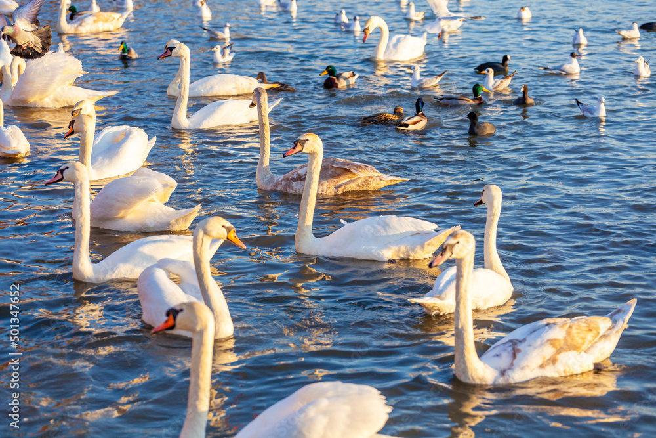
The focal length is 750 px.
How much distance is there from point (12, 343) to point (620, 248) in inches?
239

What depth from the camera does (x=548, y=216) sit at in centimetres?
907

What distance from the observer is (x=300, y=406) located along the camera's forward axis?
4.16 metres

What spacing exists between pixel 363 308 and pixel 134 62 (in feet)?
44.8

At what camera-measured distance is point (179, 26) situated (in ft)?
78.1

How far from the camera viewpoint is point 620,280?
7246mm

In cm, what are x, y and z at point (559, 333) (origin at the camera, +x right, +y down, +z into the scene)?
(169, 83, 547)

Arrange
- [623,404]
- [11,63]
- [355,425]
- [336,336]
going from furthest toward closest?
[11,63]
[336,336]
[623,404]
[355,425]

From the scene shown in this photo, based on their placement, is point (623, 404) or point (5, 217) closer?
point (623, 404)

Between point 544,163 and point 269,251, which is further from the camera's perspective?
point 544,163

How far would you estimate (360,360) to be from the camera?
589 cm

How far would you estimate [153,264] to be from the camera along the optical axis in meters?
6.72

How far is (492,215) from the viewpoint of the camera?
7070mm

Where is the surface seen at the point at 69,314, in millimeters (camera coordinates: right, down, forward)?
(-2306, 856, 6715)

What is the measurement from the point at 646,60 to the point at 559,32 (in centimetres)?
406

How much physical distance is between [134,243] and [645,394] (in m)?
4.71

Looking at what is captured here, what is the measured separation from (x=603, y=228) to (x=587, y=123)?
5007mm

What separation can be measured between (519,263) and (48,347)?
4587mm

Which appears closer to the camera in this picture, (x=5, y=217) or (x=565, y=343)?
(x=565, y=343)

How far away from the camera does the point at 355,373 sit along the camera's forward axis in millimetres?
5648

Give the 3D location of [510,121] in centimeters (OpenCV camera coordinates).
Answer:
(331, -177, 1362)

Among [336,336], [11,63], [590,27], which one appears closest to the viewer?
[336,336]

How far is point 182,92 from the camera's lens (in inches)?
516
